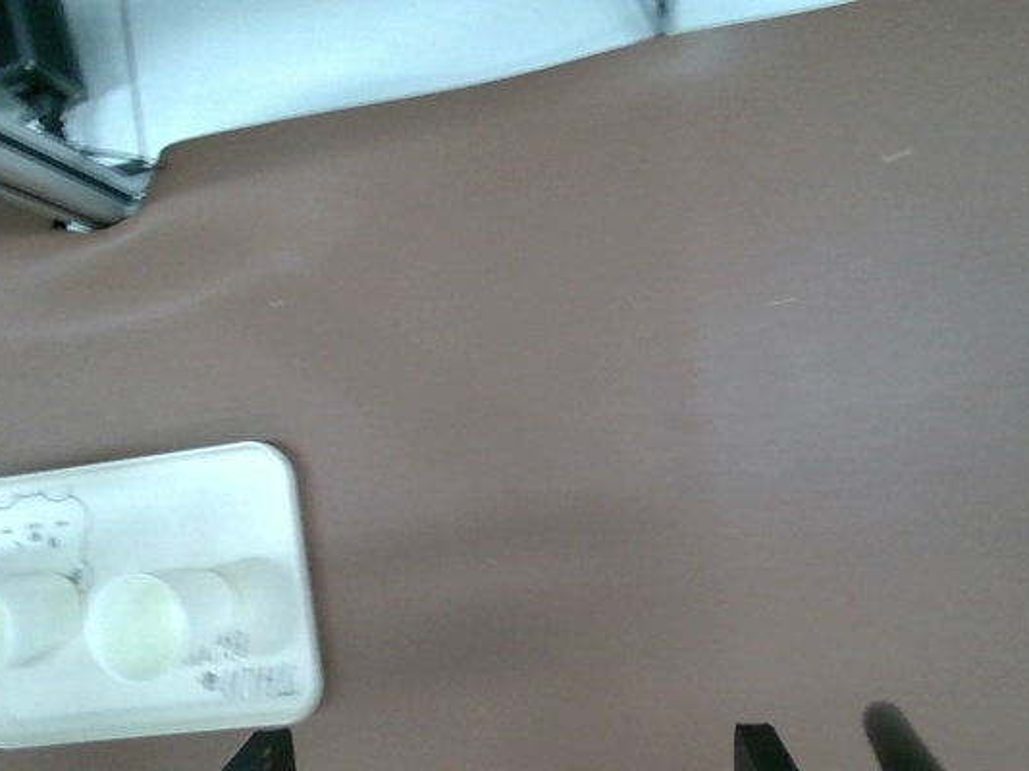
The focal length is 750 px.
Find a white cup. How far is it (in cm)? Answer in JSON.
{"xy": [4, 621], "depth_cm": 52.9}
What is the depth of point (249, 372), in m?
0.581
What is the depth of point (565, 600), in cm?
55.2
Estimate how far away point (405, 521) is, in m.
0.567
